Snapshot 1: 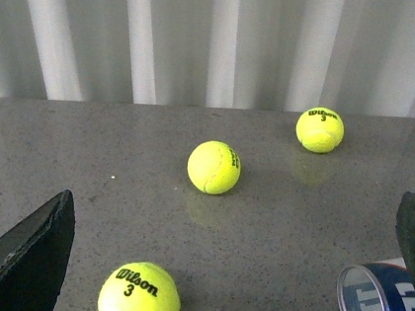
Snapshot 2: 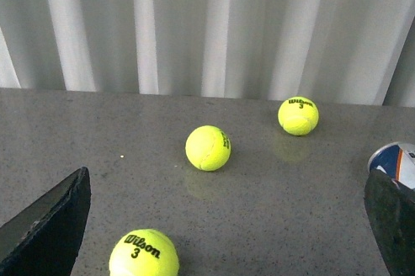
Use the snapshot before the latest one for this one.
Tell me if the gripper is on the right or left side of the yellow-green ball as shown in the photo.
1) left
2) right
2

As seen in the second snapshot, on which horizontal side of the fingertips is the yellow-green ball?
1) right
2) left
2

